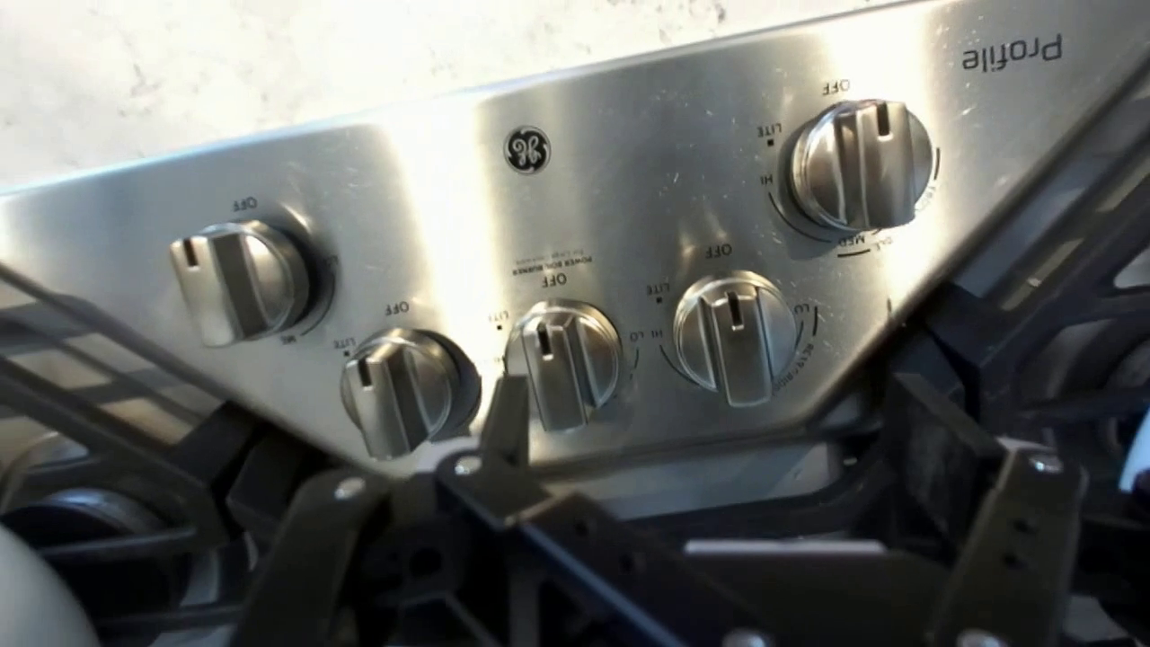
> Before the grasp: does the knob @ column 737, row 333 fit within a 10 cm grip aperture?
yep
